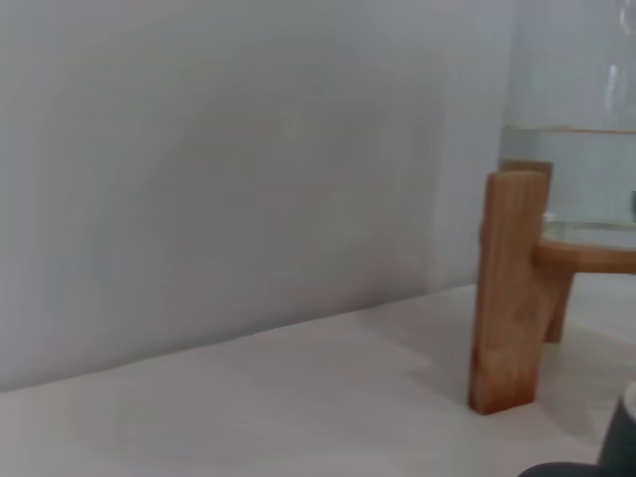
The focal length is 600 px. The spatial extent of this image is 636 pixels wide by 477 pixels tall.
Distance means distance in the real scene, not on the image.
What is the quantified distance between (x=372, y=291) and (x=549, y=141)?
9.61 inches

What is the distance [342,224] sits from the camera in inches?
20.34

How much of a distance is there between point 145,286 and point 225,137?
120 millimetres

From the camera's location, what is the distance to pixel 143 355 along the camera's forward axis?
43.6cm

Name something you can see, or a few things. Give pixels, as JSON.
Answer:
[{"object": "cup", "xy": [625, 443]}]

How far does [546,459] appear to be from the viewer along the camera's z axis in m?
0.314

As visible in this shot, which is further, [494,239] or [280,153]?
[280,153]

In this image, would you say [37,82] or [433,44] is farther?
[433,44]

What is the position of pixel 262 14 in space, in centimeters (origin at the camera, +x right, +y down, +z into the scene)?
(-3.4, -16.1, 43.2)

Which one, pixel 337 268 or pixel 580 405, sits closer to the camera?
pixel 580 405

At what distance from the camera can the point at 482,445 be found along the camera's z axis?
32.6 cm

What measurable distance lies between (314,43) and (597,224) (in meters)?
0.245

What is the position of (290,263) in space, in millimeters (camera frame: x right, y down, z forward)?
(-17, 19, 493)

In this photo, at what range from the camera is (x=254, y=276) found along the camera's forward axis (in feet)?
1.563

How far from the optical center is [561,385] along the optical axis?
0.401 metres

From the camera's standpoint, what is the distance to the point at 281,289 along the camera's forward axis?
1.621 feet

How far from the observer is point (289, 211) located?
1.582ft

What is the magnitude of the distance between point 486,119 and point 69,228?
1.316 feet
